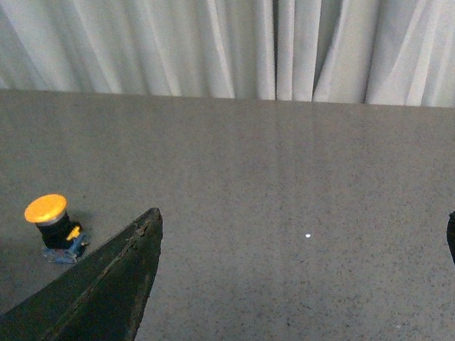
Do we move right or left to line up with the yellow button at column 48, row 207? left
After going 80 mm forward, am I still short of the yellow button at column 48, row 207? yes
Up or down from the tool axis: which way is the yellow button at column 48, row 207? down
